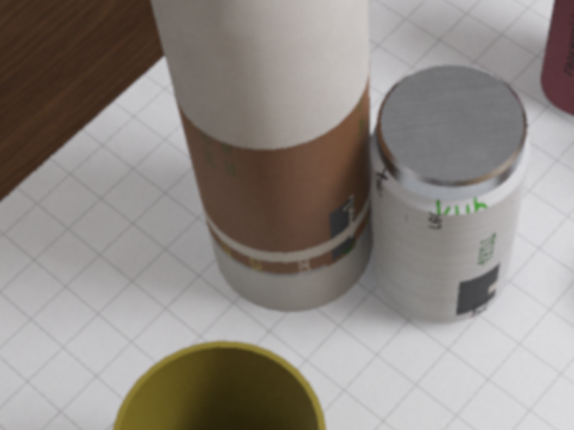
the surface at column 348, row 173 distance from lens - 57 cm
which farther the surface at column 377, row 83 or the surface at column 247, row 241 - the surface at column 377, row 83
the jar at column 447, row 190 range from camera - 54 cm
